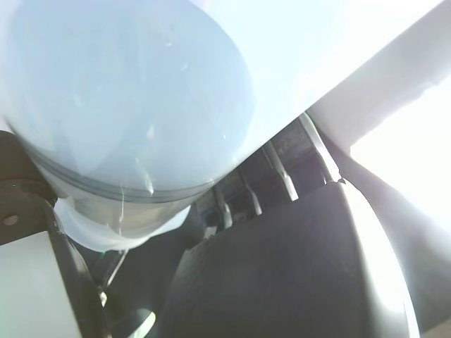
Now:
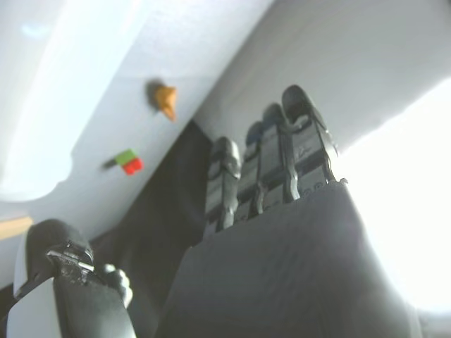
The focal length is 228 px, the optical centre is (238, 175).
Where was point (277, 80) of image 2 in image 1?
out of view
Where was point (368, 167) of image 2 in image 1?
out of view
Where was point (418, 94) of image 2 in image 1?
out of view
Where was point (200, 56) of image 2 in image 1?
out of view
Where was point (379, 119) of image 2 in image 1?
out of view
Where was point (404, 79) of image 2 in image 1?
out of view
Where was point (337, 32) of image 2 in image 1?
out of view
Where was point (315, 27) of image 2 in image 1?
out of view
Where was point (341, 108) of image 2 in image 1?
out of view
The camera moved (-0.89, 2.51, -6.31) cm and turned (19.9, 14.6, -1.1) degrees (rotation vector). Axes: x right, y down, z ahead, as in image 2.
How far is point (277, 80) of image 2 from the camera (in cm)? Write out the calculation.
Match in image 1: out of view, so can't triangulate
Depth ~ 47.2 cm
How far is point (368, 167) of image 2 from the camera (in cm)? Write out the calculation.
Match in image 1: out of view, so can't triangulate
Depth ~ 49.4 cm
